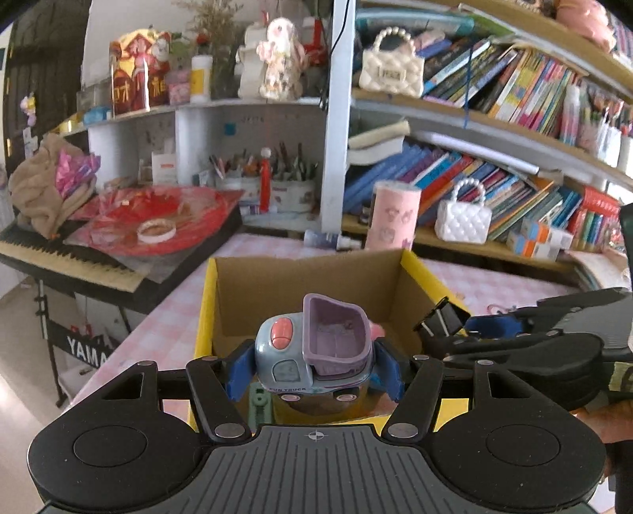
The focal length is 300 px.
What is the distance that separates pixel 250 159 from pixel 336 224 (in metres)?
0.356

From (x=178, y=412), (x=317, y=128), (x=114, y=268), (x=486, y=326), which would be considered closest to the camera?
(x=486, y=326)

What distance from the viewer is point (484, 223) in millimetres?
576

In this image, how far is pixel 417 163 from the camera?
0.602 meters

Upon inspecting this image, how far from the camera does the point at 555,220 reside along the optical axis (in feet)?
1.884

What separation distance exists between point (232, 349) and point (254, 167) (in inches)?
23.34

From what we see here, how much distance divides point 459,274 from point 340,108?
40.4cm

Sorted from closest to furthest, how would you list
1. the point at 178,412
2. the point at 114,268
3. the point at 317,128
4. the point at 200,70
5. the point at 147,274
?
1. the point at 178,412
2. the point at 147,274
3. the point at 114,268
4. the point at 200,70
5. the point at 317,128

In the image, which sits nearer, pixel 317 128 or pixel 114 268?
pixel 114 268

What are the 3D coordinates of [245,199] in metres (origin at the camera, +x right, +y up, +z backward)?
(-0.177, 0.181, -0.696)

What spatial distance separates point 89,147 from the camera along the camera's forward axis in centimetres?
68.4

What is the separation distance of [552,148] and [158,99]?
1.014 m

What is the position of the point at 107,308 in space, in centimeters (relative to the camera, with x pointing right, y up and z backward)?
(-86.2, -14.5, -97.9)

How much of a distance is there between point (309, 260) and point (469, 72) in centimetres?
54.2

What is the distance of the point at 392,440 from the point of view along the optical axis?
2.25 inches

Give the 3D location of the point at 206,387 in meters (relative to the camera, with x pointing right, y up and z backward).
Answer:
(-0.032, -0.033, -0.077)

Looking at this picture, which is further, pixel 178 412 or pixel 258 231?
pixel 258 231

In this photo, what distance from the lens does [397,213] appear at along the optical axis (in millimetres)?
466

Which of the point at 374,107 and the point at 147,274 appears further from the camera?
the point at 374,107

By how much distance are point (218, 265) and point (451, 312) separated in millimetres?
238

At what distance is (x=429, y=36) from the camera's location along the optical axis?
1.420ft

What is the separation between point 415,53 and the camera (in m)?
0.460

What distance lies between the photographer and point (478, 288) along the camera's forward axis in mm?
517
